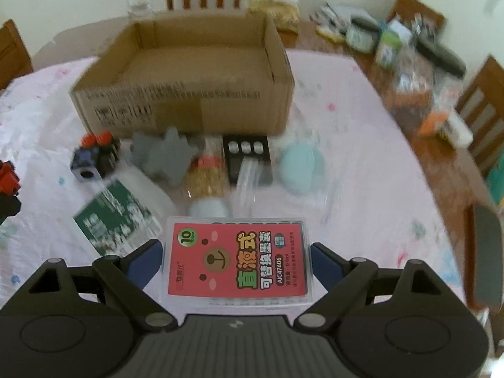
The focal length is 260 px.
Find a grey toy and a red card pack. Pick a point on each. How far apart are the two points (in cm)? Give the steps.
Grey toy: pixel (166, 158), depth ≈ 20.3 cm
Red card pack: pixel (236, 259), depth ≈ 13.0 cm
Offset in the image plane ≈ 8.1 cm
Depth offset = 20.3 − 13.0 = 7.3 cm
Distance = √(offset in the image plane² + depth offset²) = √(8.1² + 7.3²) = 10.9 cm
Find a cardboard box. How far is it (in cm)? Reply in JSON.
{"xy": [205, 72], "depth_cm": 36.5}
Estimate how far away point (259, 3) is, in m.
0.492
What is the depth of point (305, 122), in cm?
32.3
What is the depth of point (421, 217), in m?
0.247
